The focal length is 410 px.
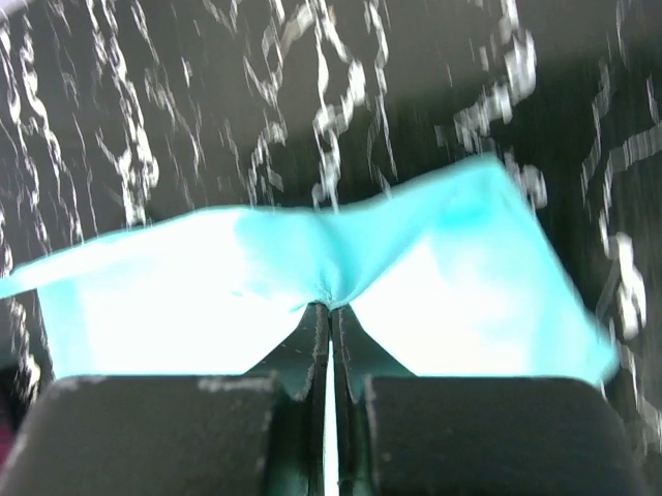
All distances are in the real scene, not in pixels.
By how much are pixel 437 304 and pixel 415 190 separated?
80 millimetres

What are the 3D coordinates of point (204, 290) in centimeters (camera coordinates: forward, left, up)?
(38.1, 12.3, -3.6)

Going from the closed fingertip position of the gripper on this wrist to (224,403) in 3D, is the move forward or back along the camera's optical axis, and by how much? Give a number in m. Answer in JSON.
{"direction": "back", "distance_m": 0.116}

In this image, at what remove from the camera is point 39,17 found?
0.413 m

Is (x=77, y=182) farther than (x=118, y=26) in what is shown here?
Yes

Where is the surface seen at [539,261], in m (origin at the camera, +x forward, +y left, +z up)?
(0.253, -0.128, -0.006)

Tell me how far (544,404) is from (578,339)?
25.9 cm

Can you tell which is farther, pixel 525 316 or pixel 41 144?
pixel 41 144

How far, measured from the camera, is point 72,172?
0.432 metres

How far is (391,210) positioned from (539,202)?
94mm

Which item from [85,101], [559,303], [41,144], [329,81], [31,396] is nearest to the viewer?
[559,303]

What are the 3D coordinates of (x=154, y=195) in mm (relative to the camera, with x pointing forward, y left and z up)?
(386, 173, 54)

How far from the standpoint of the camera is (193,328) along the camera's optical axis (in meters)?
0.394

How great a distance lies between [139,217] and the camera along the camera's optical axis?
400 millimetres

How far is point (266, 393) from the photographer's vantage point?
0.120 ft

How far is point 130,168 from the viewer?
395 millimetres

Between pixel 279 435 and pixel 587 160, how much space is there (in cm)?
25.7

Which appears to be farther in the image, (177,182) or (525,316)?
(177,182)

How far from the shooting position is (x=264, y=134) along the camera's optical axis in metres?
0.325

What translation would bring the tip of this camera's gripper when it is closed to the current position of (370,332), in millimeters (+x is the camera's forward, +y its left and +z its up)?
(157, -29, -41)

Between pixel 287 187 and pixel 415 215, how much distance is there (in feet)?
0.354

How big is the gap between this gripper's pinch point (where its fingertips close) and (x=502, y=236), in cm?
15.6

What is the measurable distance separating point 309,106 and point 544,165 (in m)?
0.168

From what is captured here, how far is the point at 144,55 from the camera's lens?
36.4cm

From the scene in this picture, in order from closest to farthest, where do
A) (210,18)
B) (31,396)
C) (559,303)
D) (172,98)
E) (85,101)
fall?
(559,303) → (210,18) → (172,98) → (85,101) → (31,396)

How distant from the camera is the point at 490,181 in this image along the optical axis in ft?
0.839

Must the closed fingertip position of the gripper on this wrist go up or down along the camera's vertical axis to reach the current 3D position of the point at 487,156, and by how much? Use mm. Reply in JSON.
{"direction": "up", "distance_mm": 81}
